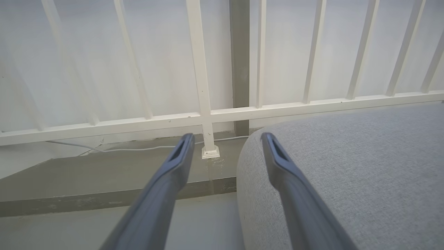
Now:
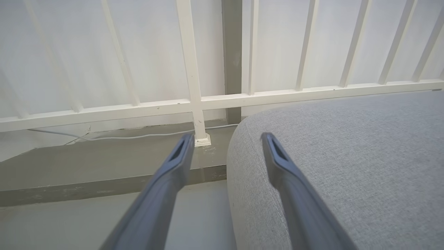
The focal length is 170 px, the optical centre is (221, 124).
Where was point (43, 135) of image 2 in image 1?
[59, 146]
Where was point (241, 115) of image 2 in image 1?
[249, 127]
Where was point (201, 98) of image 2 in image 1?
[210, 112]
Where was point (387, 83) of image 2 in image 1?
[395, 95]
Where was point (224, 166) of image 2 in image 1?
[233, 178]
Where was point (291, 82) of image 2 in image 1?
[299, 95]
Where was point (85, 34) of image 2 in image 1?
[103, 52]
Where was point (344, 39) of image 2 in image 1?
[350, 52]
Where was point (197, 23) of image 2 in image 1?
[206, 40]
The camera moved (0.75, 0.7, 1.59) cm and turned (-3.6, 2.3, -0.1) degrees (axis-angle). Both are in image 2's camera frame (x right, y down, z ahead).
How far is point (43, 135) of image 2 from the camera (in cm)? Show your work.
Match in image 1: (59, 146)
Lens distortion: too large to triangulate
Estimated depth ≈ 72.1 cm
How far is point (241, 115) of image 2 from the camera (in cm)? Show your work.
Match in image 1: (249, 127)
Lens distortion: small
Corrected for the turn = (249, 127) rotated by (3.6, -2.3, 0.1) degrees = (242, 116)
Shift in x = 242 - 241 = 1 px, too small to triangulate
Estimated depth ≈ 88.2 cm
